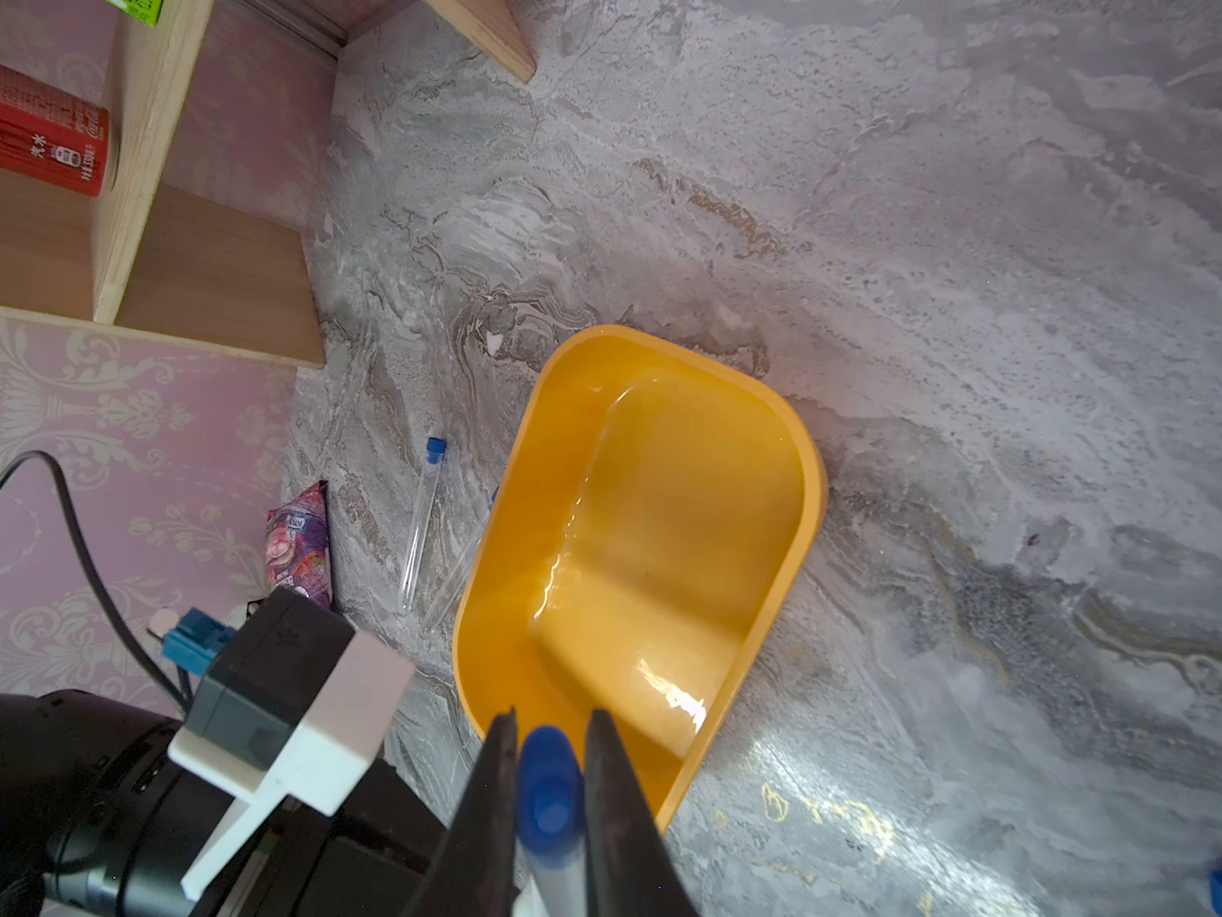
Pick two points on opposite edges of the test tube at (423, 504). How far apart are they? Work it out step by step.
Real span ~ 16.3 cm
Edge pixels: (402, 615), (437, 438)
Span in pixels = sqrt((437 - 402)**2 + (615 - 438)**2) = 180 px
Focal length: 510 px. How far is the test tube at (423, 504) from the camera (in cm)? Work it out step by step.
Distance = focal length * real span / span in pixels = 510 * 16.3 / 180 = 46.2 cm
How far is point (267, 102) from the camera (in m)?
0.646
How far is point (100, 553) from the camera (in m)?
0.618
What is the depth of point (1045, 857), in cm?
19.9
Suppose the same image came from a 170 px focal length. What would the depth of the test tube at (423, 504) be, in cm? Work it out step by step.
Distance = focal length * real span / span in pixels = 170 * 16.3 / 180 = 15.4 cm
